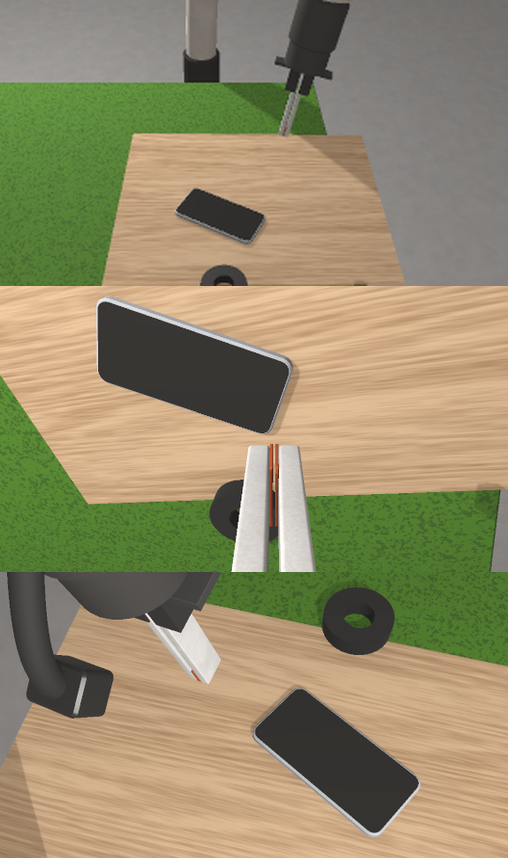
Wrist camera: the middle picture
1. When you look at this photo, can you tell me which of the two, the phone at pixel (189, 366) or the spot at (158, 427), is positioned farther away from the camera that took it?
The more distant is the spot at (158, 427).
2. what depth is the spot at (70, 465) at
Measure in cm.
Its depth is about 39.3 cm.
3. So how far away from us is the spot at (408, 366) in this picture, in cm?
About 25.6 cm from the camera.
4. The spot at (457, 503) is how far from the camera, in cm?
That's 31.7 cm.
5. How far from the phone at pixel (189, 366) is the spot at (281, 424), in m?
Looks like 0.086 m.
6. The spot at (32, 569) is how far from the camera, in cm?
The spot at (32, 569) sits about 54.0 cm away.
